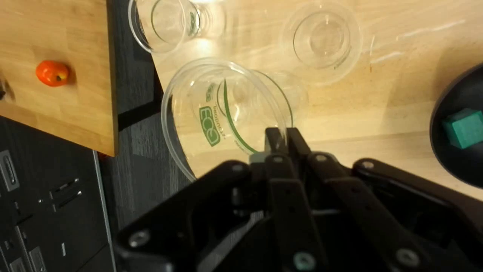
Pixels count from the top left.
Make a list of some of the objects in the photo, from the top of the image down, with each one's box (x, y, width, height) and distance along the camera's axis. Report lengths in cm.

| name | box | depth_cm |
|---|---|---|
| red tomato | [36, 60, 33, 27] | 78.7 |
| black bowl | [430, 64, 53, 124] | 38.1 |
| green cube | [443, 108, 40, 41] | 36.7 |

